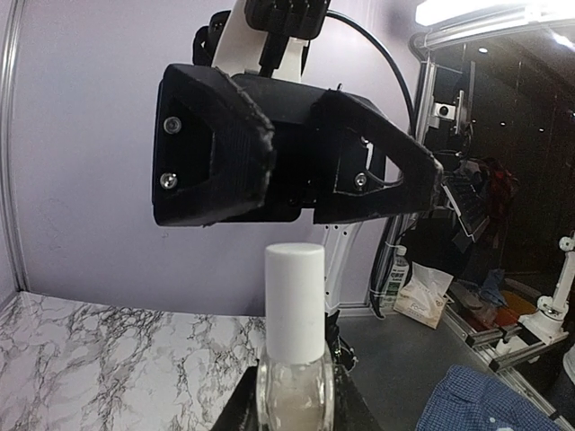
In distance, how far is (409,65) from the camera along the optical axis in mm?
643

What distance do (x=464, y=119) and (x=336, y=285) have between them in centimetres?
48.0

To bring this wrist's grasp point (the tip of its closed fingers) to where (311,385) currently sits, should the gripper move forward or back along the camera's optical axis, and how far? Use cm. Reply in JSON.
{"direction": "back", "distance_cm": 2.1}

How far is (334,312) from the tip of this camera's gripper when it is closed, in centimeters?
45.7

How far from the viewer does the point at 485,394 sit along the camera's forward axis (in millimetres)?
478

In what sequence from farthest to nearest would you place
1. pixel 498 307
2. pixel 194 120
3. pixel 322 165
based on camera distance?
1. pixel 498 307
2. pixel 322 165
3. pixel 194 120

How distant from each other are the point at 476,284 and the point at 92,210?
1.742 m

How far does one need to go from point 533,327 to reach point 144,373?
105.7 centimetres

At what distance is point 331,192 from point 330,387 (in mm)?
94

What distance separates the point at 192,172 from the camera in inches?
4.48

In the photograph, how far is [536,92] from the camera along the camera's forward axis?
2.287m

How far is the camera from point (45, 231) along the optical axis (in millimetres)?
590

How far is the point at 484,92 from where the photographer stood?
217.1cm

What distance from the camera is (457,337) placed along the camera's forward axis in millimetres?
719

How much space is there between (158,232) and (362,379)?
0.556m

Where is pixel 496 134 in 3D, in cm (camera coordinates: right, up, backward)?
(188.1, 80.4, -230.0)

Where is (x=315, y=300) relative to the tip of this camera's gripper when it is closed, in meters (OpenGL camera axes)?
(0.005, 0.033, 0.016)

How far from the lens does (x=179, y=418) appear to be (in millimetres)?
397

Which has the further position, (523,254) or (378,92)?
(523,254)

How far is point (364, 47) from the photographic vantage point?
612 mm

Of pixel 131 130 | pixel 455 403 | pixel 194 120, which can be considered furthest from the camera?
pixel 131 130

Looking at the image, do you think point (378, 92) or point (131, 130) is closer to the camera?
point (131, 130)

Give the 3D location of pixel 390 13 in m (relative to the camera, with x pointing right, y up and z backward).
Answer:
(0.235, 0.501, -0.591)

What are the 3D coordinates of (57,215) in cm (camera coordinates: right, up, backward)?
(-57.5, 1.2, -58.8)

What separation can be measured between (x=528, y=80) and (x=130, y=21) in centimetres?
342.0

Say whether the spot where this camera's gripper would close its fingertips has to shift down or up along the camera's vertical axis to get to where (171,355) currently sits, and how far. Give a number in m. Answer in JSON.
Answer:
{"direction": "down", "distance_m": 0.215}
